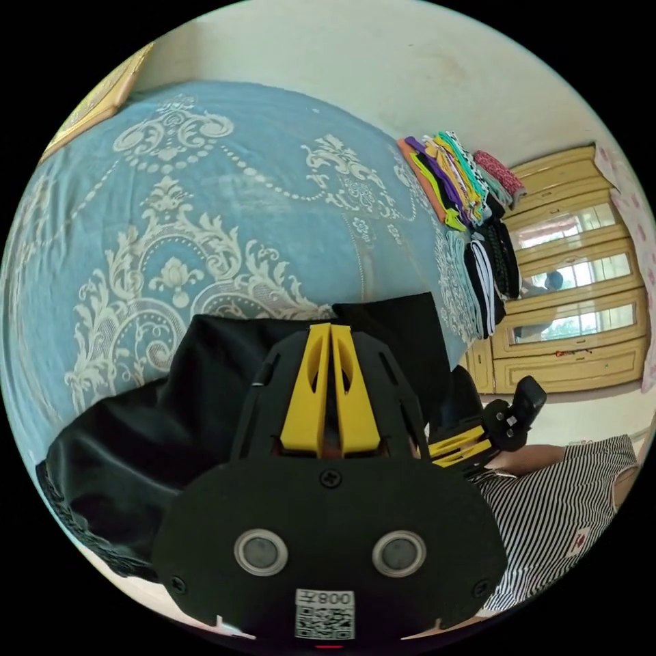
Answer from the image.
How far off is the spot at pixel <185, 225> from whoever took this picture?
roughly 19.7 centimetres
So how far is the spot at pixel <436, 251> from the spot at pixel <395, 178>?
roughly 31.1 centimetres
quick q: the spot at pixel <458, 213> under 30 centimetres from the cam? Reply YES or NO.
NO
